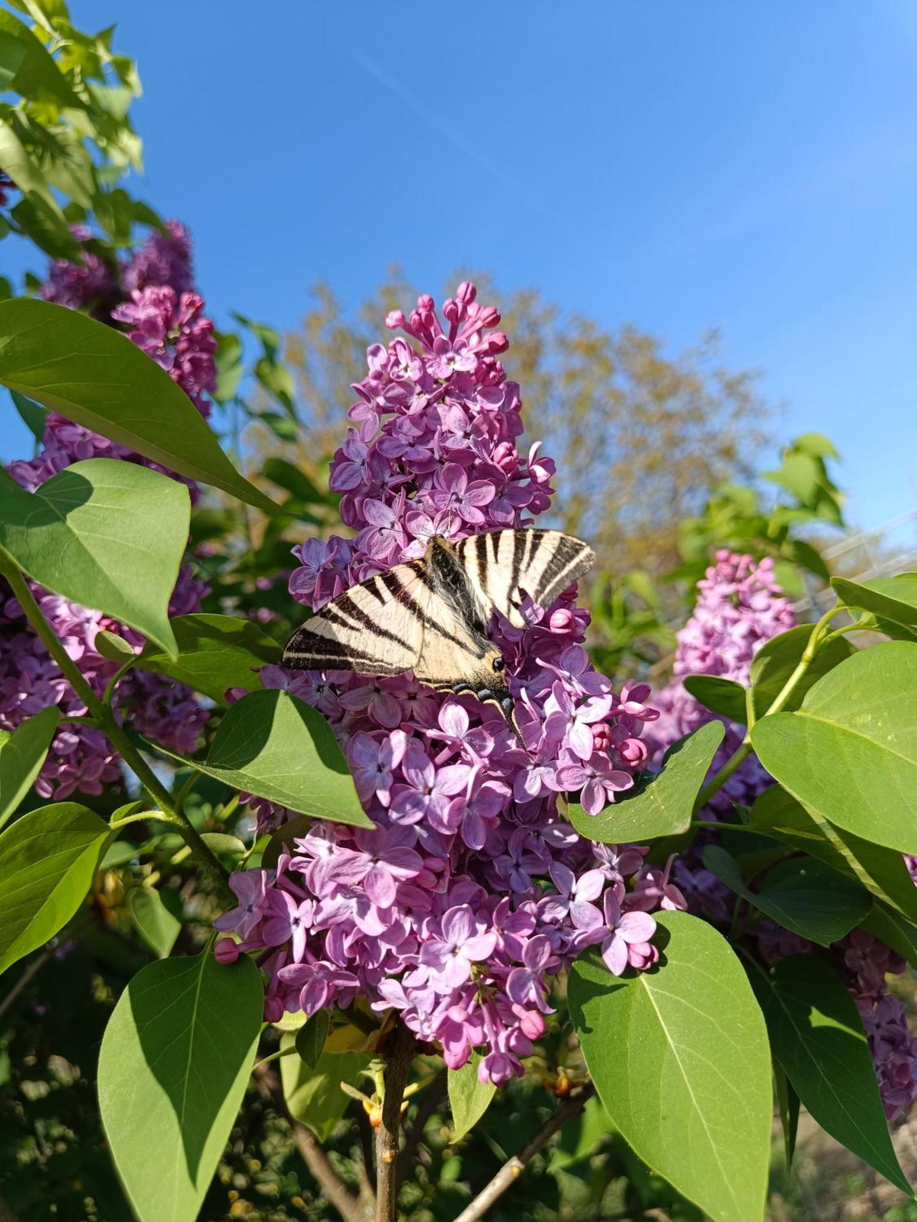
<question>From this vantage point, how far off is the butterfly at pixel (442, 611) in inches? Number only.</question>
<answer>11.6</answer>
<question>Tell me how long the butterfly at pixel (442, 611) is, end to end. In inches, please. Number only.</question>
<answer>2.8</answer>
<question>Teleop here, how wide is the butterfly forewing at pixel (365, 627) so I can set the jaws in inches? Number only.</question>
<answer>0.8</answer>
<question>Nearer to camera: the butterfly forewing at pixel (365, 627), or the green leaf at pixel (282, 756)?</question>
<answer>green leaf</answer>
